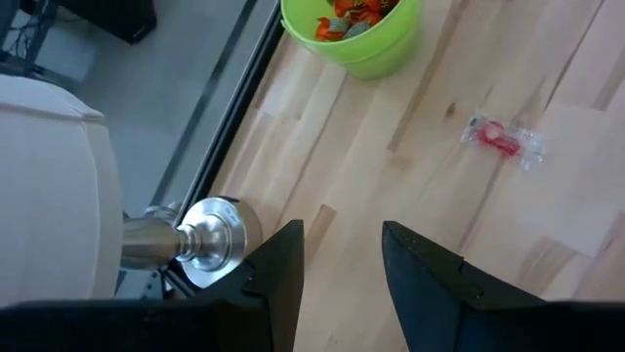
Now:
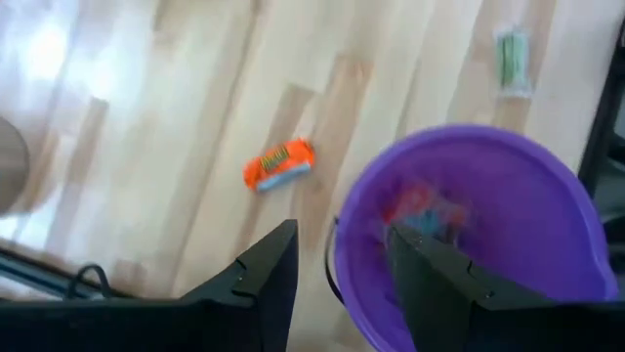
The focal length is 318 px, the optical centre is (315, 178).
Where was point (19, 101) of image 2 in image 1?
[263, 192]
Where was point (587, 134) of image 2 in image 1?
out of view
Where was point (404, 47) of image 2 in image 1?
out of view
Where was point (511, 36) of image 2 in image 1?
out of view
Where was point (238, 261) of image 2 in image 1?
on the gripper
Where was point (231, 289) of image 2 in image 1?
on the gripper
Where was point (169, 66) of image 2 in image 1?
[400, 188]
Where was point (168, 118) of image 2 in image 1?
hidden
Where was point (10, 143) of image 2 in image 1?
[253, 231]
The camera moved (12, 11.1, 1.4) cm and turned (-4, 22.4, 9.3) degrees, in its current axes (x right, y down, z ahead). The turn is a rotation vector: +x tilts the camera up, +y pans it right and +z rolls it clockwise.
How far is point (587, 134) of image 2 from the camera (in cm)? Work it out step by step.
In image 1: out of view, so can't triangulate
Estimated depth ≈ 31.9 cm
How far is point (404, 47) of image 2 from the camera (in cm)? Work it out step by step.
In image 1: out of view, so can't triangulate
Estimated depth ≈ 34.1 cm
